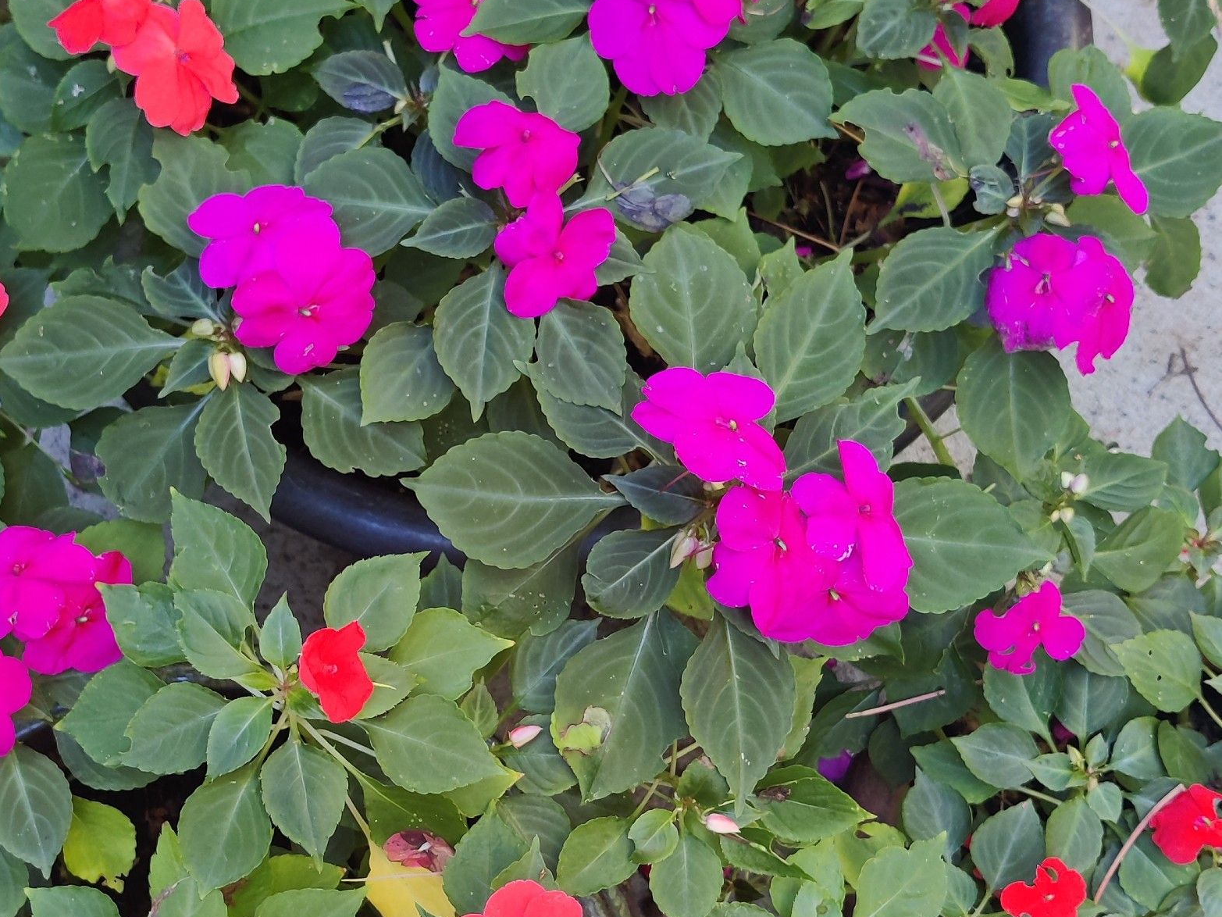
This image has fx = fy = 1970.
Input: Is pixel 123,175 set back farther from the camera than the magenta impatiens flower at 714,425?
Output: yes
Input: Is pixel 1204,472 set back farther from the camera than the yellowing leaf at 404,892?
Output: yes
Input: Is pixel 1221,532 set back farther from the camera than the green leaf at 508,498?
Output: yes
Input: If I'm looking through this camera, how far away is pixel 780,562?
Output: 0.590 m
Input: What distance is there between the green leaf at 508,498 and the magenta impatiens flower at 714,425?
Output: 0.086 m
